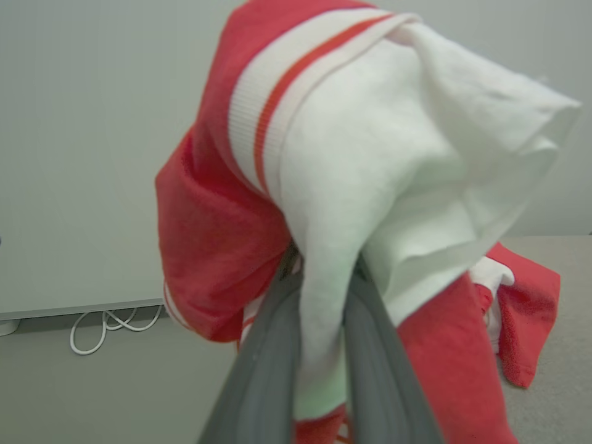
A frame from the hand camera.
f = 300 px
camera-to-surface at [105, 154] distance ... 24.4 inches.
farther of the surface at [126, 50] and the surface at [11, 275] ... The surface at [11, 275].
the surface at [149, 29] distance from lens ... 21.5 inches.
